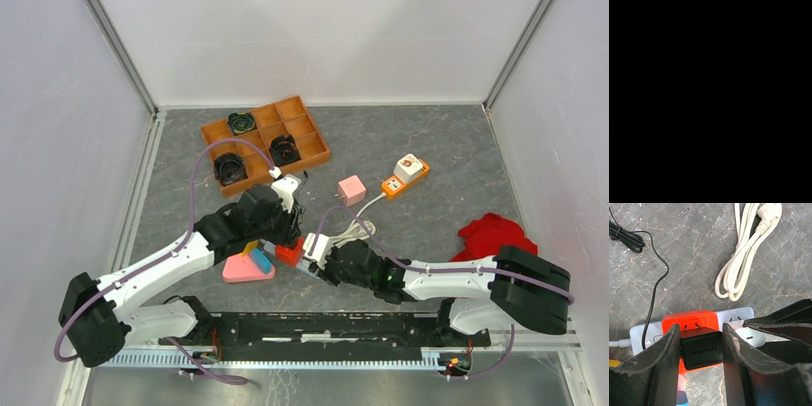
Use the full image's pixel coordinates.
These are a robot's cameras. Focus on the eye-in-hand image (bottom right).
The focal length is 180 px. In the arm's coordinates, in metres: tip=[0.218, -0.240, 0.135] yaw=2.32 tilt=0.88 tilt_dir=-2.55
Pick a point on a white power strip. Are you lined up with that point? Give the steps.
White power strip: at (637, 338)
Going straight down, the gripper lands at: (701, 327)
Gap right in the picture ≈ -0.068 m
Gap up in the picture ≈ -0.026 m
Picture right, in the arm's axes = (cos(yaw), sin(yaw)) = (cos(2.32), sin(2.32)) = (-0.681, 0.732)
Picture up, in the arm's axes = (-sin(yaw), cos(yaw)) = (-0.732, -0.681)
Move = gap right × picture right + gap up × picture up = -0.068 × (-0.681, 0.732) + (-0.026) × (-0.732, -0.681) = (0.065, -0.032) m
Goal = tip + move = (0.218, -0.240) + (0.065, -0.032) = (0.283, -0.272) m
Distance to move = √(0.065² + (-0.032)²) = 0.072 m
Lined up (within 0.02 m)? 0.072 ≥ 0.02, so no
